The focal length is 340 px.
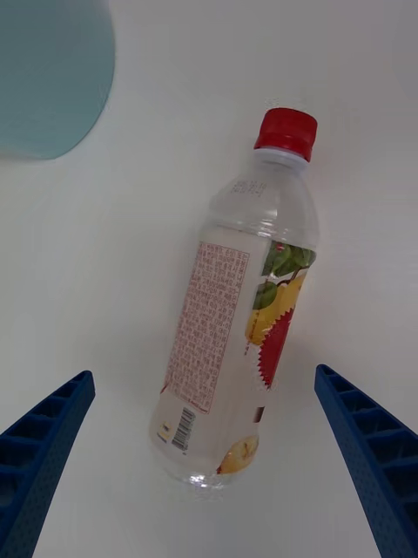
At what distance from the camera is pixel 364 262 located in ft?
0.631

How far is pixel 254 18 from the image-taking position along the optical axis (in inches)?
8.73

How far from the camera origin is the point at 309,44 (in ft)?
0.674

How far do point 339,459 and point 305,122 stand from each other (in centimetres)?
19.0

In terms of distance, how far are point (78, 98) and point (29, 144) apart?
5.3 cm

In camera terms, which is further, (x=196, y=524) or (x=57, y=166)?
(x=57, y=166)

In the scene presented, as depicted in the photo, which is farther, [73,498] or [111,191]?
[73,498]

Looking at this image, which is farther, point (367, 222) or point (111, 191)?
point (111, 191)

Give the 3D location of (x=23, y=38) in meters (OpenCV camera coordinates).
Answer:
(-0.109, -0.143, 0.201)

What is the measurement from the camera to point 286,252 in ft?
0.558

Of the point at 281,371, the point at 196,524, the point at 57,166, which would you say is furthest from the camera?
the point at 57,166

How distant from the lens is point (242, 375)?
17.9 cm

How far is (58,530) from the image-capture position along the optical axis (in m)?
0.334

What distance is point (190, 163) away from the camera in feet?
0.808

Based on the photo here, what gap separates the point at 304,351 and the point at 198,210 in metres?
0.119

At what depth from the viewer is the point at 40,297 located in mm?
329

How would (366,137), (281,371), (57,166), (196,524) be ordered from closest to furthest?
(366,137), (281,371), (196,524), (57,166)

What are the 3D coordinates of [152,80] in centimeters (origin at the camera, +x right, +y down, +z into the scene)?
(-4.2, -15.3, 25.9)

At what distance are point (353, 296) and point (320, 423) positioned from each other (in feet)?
0.259

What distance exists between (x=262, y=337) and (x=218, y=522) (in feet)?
0.509

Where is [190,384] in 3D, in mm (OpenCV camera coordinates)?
(-10, 57, 187)

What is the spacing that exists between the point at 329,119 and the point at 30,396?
35.7cm

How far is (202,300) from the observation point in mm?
184
